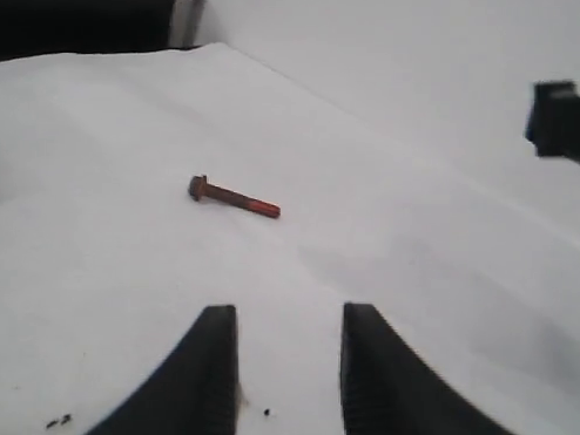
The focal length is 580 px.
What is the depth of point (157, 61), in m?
0.67
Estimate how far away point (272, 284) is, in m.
0.37
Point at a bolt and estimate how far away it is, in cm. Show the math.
Location: (233, 197)
Edge pixels: (189, 185), (279, 206)
Apparent size = √((279 - 189)² + (206 - 185)²) = 92 px
Physical size ≈ 7.1 cm
Depth = focal length × physical size / apparent size = 580 × 7.1 / 92 = 44.8 cm
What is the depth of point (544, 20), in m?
0.64
